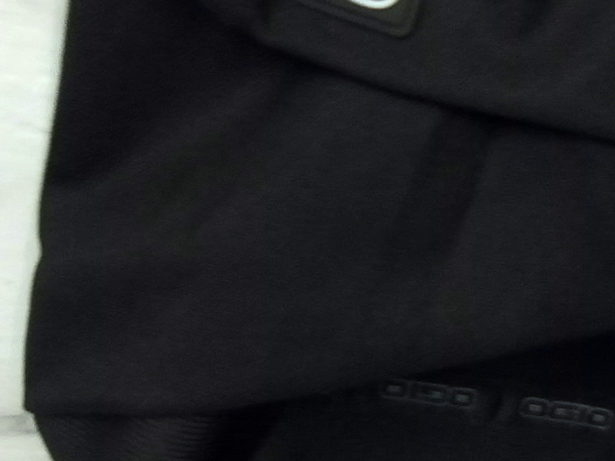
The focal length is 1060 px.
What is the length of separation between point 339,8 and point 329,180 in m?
0.028

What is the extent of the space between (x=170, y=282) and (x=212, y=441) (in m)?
0.031

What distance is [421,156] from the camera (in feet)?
0.578

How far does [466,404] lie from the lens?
22.6cm

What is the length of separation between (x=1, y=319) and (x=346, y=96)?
8.9 centimetres

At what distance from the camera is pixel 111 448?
0.196m

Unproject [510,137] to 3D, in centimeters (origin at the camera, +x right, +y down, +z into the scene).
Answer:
(3.4, -1.6, 17.5)

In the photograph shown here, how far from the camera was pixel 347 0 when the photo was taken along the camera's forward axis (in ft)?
0.569

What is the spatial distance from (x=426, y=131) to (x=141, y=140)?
0.175 feet

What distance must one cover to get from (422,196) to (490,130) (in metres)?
0.016

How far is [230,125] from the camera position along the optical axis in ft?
0.621

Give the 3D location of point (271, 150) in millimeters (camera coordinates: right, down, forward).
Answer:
(-6, -14, 183)

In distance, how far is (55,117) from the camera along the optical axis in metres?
0.199

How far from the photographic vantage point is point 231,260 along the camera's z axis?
0.182 meters

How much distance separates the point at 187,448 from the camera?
193 millimetres

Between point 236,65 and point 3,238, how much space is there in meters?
0.061

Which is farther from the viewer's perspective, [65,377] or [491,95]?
[65,377]

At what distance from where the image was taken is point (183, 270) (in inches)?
7.31

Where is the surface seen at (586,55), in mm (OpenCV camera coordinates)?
(46, -29, 171)
